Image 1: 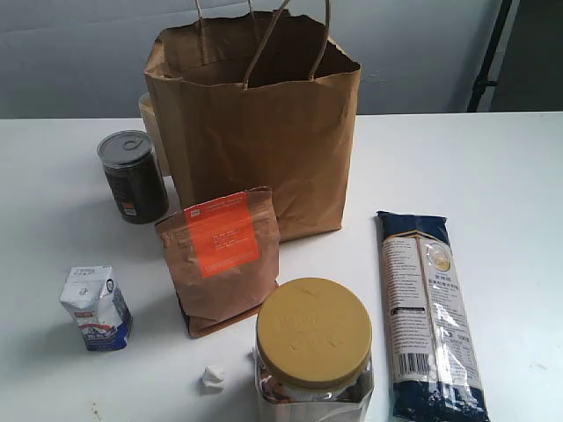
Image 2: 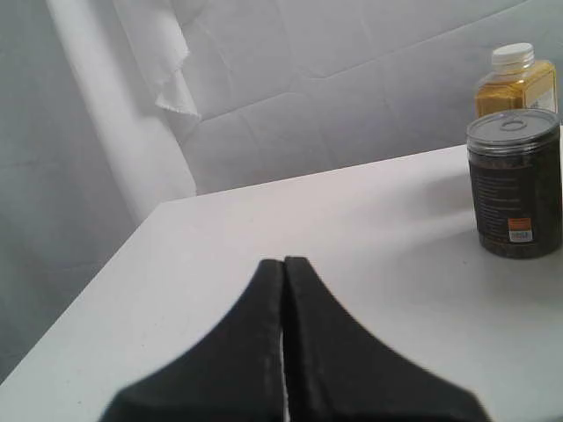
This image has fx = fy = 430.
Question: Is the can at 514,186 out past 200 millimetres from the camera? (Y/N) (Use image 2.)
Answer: Y

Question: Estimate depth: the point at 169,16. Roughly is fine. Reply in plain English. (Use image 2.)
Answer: Along the camera's viewing axis, the point at 169,16 is 733 millimetres out.

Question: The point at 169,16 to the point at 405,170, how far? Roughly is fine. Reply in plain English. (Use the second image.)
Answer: The direct distance between the point at 169,16 and the point at 405,170 works out to 466 millimetres.

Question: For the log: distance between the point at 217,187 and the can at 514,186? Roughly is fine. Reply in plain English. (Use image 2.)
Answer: The segment joining the point at 217,187 and the can at 514,186 has a length of 637 millimetres.

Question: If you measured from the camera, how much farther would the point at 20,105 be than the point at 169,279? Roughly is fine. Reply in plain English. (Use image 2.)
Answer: Behind the point at 169,279, at a greater camera distance, sits the point at 20,105, by 249 millimetres.

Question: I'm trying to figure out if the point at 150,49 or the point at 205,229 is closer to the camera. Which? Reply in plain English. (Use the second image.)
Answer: From the camera's viewpoint, the closer of the point at 150,49 and the point at 205,229 is the point at 205,229.

